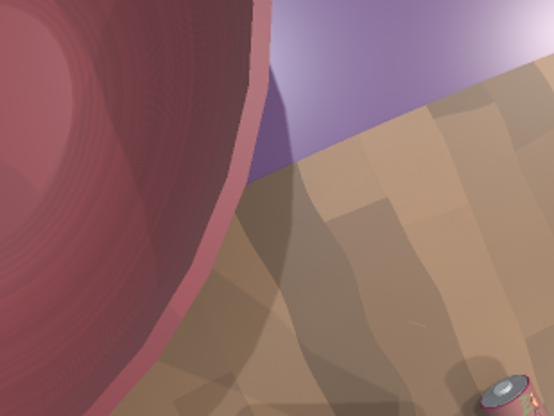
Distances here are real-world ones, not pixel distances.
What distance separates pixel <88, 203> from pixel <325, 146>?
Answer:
around 5.9 cm
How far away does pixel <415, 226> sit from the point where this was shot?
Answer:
around 12.5 cm
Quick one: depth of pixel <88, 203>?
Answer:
around 11.9 cm
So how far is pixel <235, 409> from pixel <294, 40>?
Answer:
around 9.4 cm
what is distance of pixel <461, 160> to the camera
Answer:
around 12.7 cm
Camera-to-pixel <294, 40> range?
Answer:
around 13.0 cm
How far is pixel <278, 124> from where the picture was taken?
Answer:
around 12.8 cm
